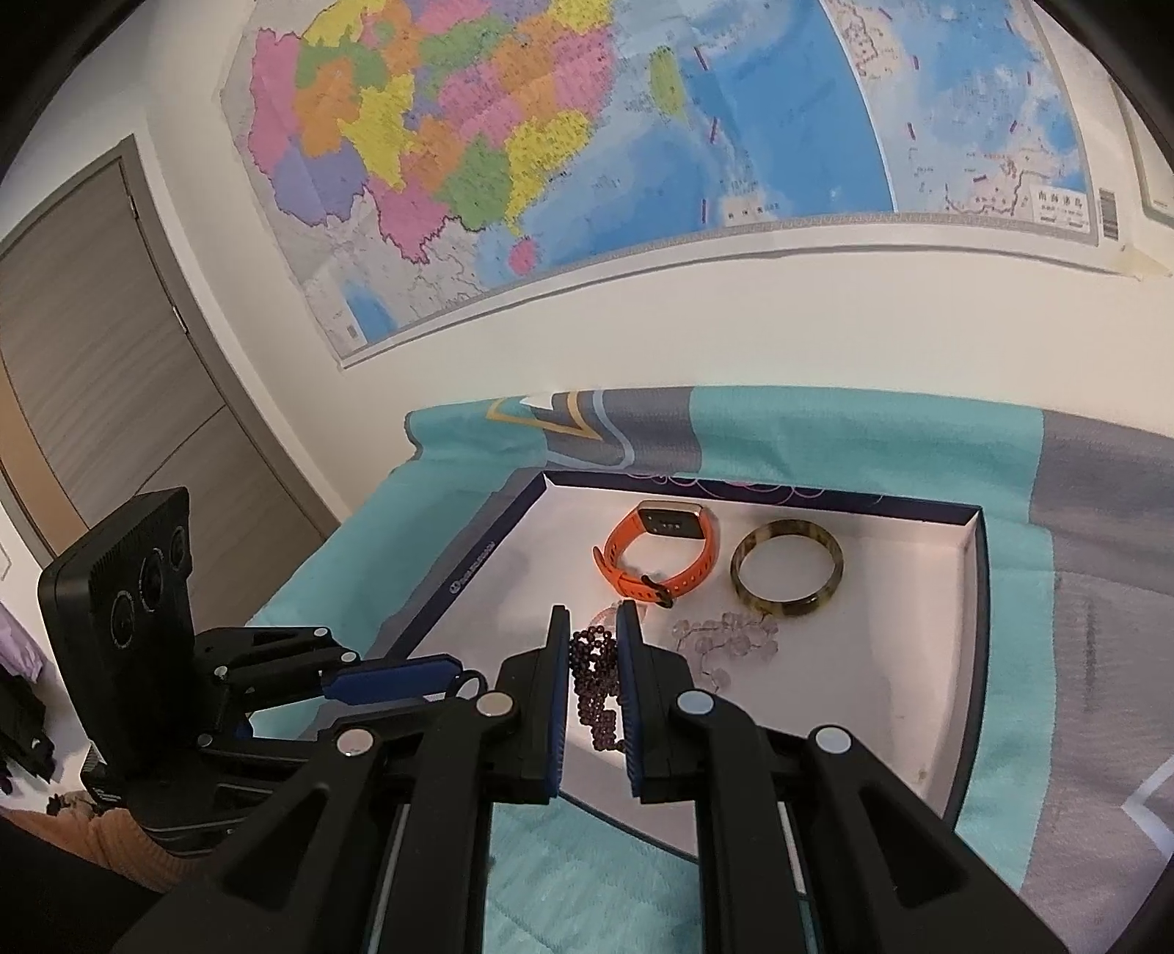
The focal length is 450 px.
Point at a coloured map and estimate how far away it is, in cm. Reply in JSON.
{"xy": [434, 157], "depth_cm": 28.5}
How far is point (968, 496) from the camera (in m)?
0.209
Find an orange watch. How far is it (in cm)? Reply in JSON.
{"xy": [662, 518], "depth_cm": 26.8}
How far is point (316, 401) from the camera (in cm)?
87.0
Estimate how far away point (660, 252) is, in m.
0.265
